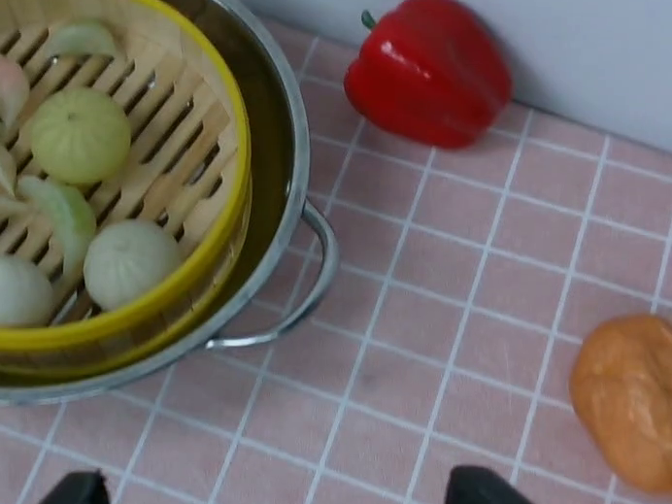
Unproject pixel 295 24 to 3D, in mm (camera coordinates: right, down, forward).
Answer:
(-27, -151, 597)

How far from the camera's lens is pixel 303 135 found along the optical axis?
1.547ft

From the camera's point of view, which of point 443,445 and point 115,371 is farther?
point 443,445

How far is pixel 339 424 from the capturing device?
480 millimetres

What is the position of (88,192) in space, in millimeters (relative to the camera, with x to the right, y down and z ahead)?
(-135, -33, 474)

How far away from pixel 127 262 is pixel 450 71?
0.699ft

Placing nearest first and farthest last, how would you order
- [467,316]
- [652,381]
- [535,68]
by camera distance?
[652,381]
[467,316]
[535,68]

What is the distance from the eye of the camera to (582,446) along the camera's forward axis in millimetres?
483

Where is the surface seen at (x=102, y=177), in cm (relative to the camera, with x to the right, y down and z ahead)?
(-12.5, -4.0, 46.5)

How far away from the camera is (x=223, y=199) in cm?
46.2

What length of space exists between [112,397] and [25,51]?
0.205 metres

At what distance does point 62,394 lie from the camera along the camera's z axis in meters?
0.403

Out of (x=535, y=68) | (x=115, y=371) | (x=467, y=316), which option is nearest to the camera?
(x=115, y=371)

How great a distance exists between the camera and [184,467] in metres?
0.465

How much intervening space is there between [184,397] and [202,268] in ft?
0.305

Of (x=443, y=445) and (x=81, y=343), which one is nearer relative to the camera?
(x=81, y=343)

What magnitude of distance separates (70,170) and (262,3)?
20.3 cm

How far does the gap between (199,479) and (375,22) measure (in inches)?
11.53

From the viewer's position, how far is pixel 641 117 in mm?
556

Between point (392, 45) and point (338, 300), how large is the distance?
0.478 ft

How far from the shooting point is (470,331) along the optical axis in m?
0.508

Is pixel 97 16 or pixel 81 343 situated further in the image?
pixel 97 16

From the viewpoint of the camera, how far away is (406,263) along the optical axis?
0.525 metres
